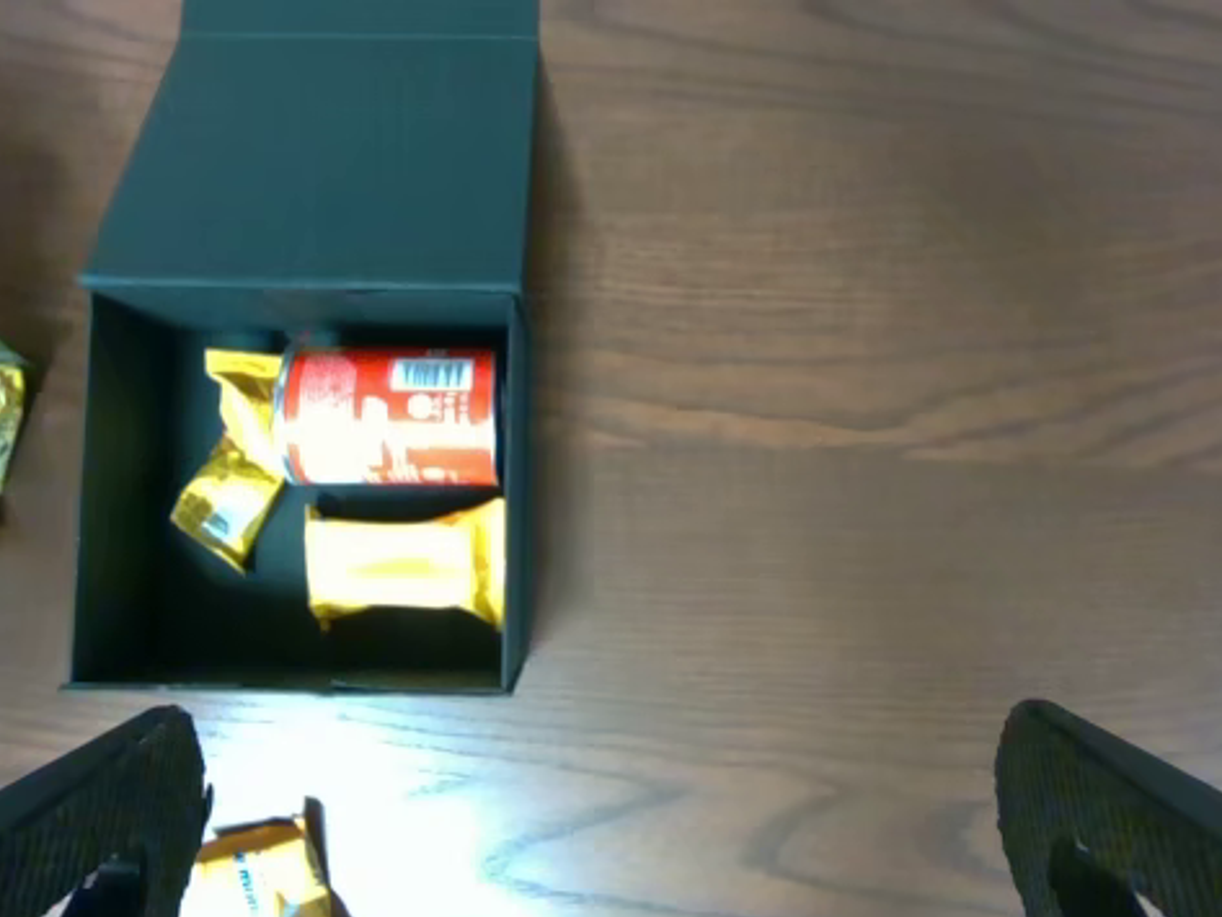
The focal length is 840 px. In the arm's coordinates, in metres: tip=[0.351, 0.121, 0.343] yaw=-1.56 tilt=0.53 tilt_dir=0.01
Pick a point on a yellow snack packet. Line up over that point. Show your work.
Yellow snack packet: at (430, 564)
Spot straight below the gripper: (588, 596)
Error right in the image ≈ -0.077 m
Error up in the image ≈ 0.016 m
Image right, in the arm's axes = (cos(yaw), sin(yaw)) = (cos(-1.56), sin(-1.56)) = (0.011, -1.000)
Image up, in the arm's axes = (-sin(yaw), cos(yaw)) = (1.000, 0.011)
Move = error right * image right + error up * image up = -0.077 * (0.011, -1.000) + 0.016 * (1.000, 0.011) = (0.015, 0.077) m
New position = tip + move = (0.351, 0.121) + (0.015, 0.077) = (0.366, 0.198) m
Distance to move = sqrt(0.015^2 + 0.077^2) = 0.078 m
Lined up before the move (within 0.02 m)? 0.078 >= 0.02, so no
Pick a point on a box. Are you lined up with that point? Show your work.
Box: at (316, 215)
Spot straight below the gripper: (588, 596)
Error right in the image ≈ -0.130 m
Error up in the image ≈ 0.179 m
Image right, in the arm's axes = (cos(yaw), sin(yaw)) = (cos(-1.56), sin(-1.56)) = (0.011, -1.000)
Image up, in the arm's axes = (-sin(yaw), cos(yaw)) = (1.000, 0.011)
Move = error right * image right + error up * image up = -0.130 * (0.011, -1.000) + 0.179 * (1.000, 0.011) = (0.178, 0.132) m
New position = tip + move = (0.351, 0.121) + (0.178, 0.132) = (0.529, 0.253) m
Distance to move = sqrt(0.178^2 + 0.132^2) = 0.222 m
Lined up (within 0.02 m)? 0.222 >= 0.02, so no
